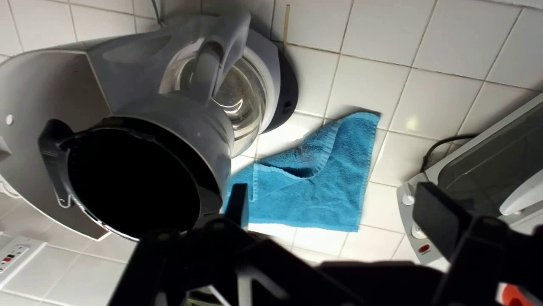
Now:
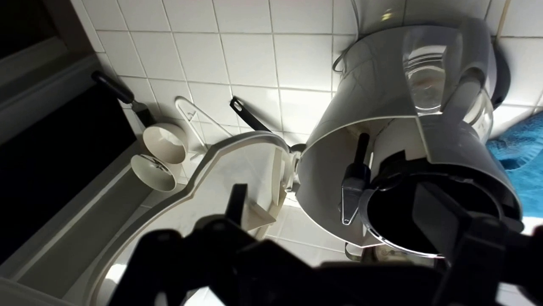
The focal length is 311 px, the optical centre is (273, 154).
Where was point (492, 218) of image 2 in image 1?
on the gripper
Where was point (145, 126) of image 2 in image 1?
out of view
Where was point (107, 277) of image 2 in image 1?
out of view
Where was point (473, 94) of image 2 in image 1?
[213, 68]
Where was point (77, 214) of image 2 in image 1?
out of view
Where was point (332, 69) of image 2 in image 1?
hidden
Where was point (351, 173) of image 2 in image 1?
[50, 132]
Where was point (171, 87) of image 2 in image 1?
out of view
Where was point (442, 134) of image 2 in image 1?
[161, 99]
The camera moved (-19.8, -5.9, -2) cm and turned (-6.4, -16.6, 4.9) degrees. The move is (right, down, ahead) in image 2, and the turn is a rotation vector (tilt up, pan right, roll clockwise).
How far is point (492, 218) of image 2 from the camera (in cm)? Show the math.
Match in image 1: it moves with the camera, so can't triangulate
Estimated depth ≈ 11.7 cm
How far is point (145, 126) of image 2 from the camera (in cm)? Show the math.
Match in image 1: out of view, so can't triangulate
Estimated depth ≈ 82.6 cm
